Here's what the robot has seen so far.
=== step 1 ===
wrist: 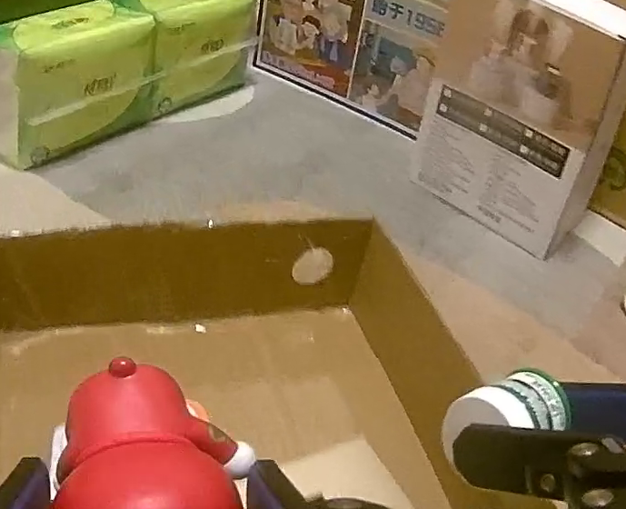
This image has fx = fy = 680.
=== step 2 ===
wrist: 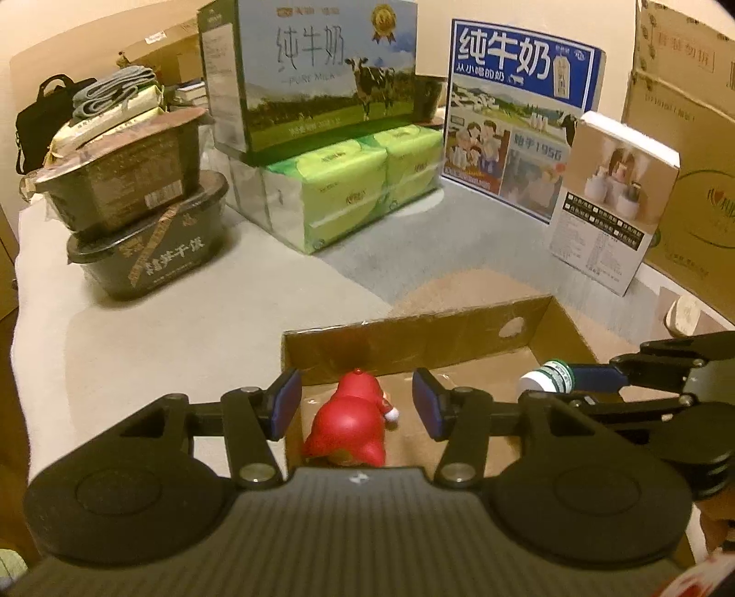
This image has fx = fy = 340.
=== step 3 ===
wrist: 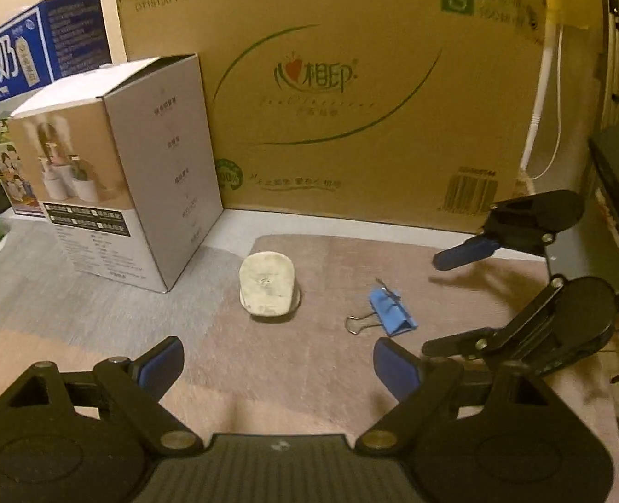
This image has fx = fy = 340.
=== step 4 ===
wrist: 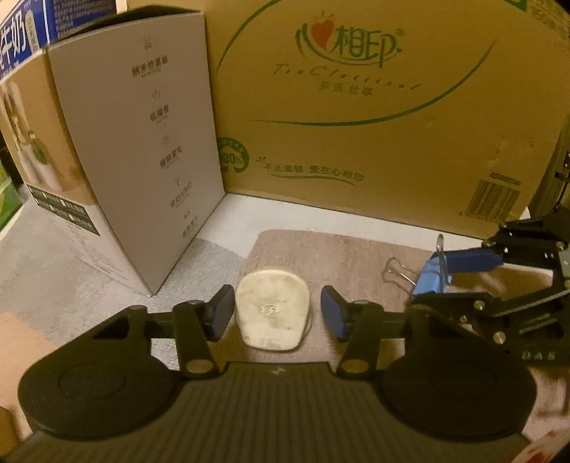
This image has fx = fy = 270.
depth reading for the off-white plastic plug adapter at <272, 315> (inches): 6
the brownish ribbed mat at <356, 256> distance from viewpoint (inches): 8
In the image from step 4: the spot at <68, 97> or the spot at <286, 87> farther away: spot at <286, 87>
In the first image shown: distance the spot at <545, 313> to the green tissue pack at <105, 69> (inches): 14
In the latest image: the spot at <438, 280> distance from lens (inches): 6
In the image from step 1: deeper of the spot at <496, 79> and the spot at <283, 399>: spot at <496, 79>
